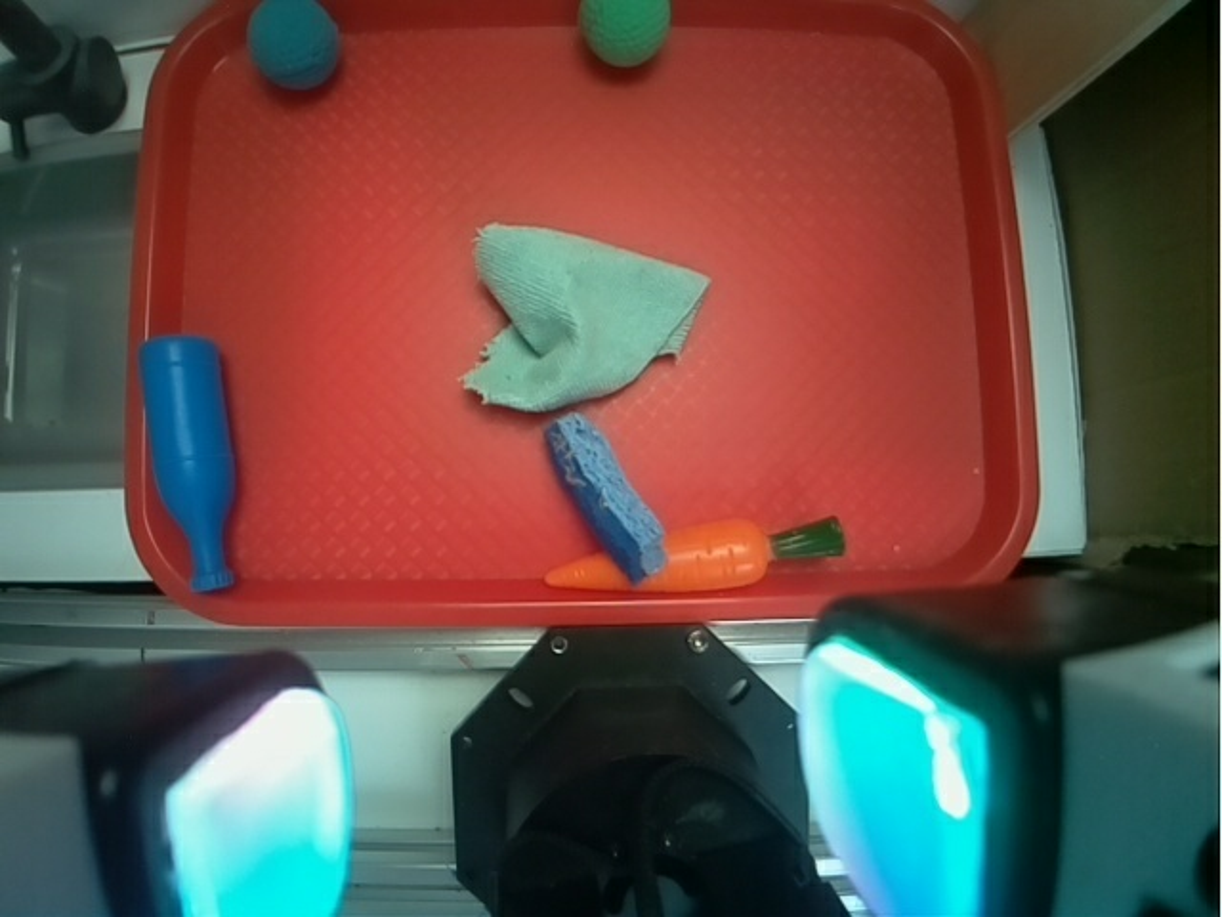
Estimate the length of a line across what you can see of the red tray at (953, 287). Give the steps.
Actual span ≈ 41.1 cm
Opposite edges: (130, 313), (1024, 313)
Span in the image = 1024 - 130 = 894 px
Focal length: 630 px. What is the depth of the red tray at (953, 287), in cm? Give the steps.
Depth = focal length × actual span / span in the image = 630 × 41.1 / 894 = 29.0 cm
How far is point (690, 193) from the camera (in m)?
0.294
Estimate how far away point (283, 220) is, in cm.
29.1
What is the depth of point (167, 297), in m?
0.282
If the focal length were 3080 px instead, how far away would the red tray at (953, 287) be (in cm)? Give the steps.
Depth = focal length × actual span / span in the image = 3080 × 41.1 / 894 = 141.6 cm
